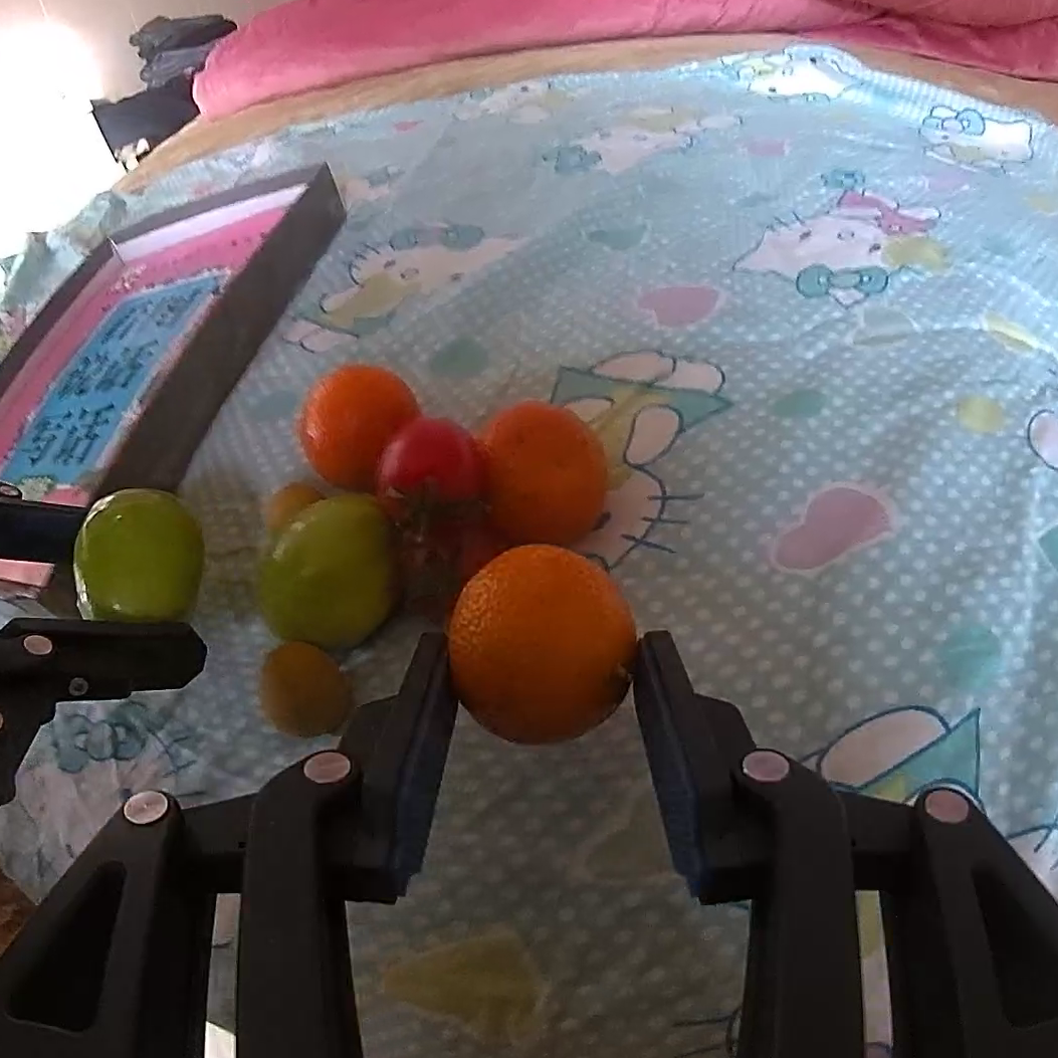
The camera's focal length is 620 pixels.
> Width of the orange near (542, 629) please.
3.3 cm
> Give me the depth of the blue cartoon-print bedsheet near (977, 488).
15.4 cm
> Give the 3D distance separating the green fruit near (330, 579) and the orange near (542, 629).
8.1 cm
